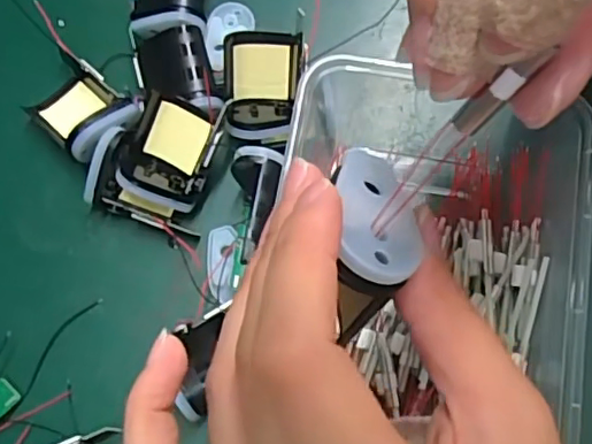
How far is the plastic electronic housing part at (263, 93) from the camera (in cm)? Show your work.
Edges: (263, 31), (263, 143)
Physical size ≈ 4.9 cm
Size in pixels = 143 - 31 = 112 px
Focal length ≈ 650 px
Depth = focal length × physical size / size in pixels = 650 × 4.9 / 112 = 28.4 cm
